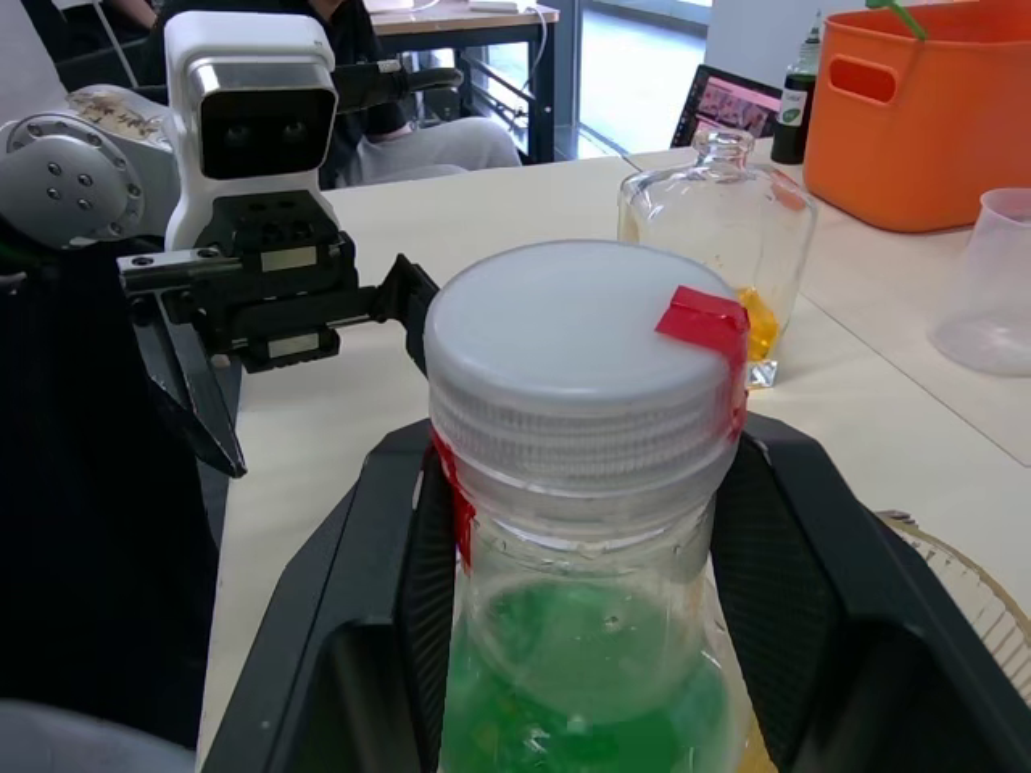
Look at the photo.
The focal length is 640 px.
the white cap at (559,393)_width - 3.2 cm.
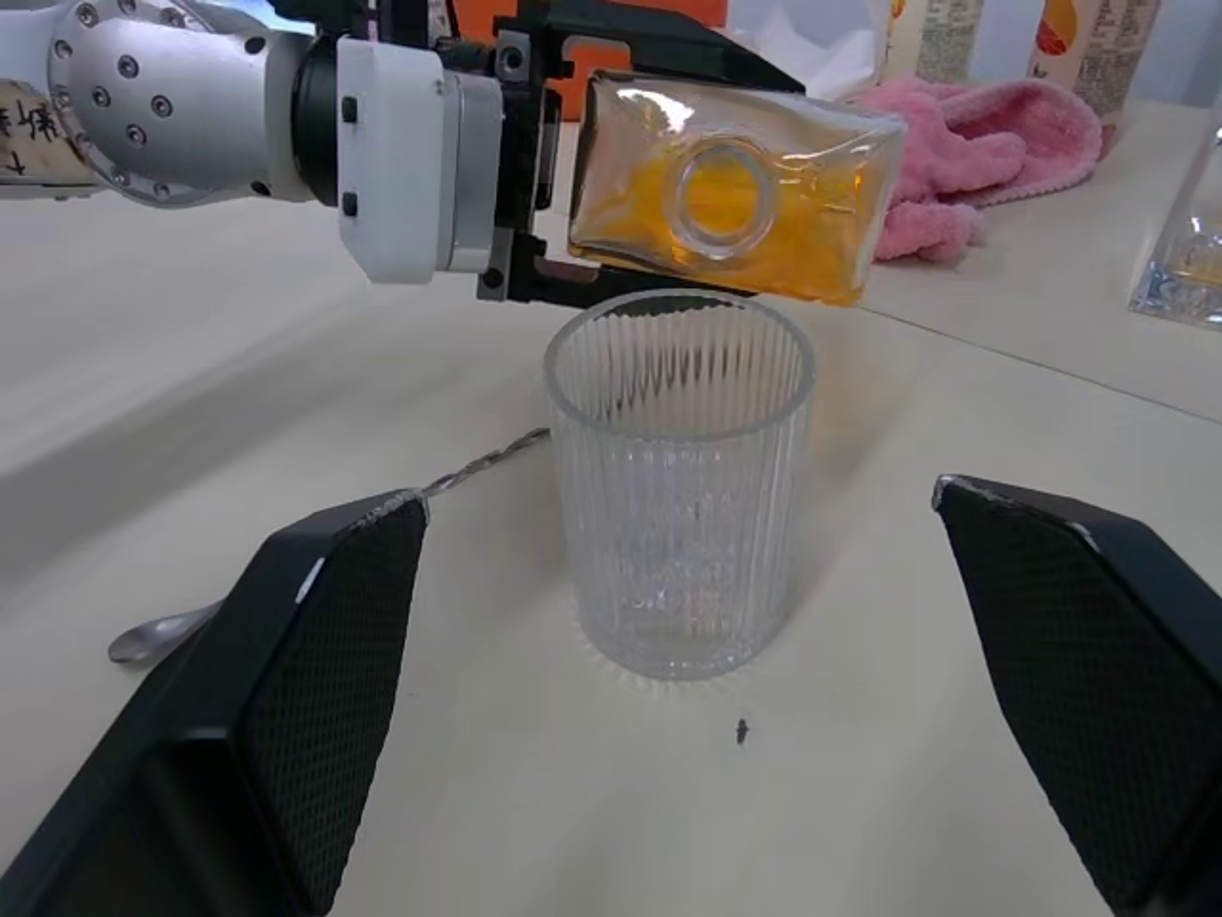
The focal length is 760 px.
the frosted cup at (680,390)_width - 6.2 cm.
